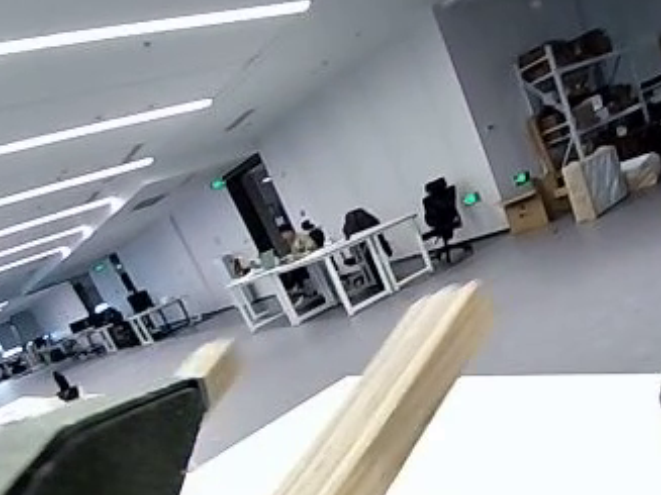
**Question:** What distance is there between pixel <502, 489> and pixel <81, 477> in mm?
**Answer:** ~436 millimetres.

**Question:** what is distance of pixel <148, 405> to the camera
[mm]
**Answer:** ~85 millimetres.

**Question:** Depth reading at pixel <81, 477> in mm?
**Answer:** ~69 millimetres.

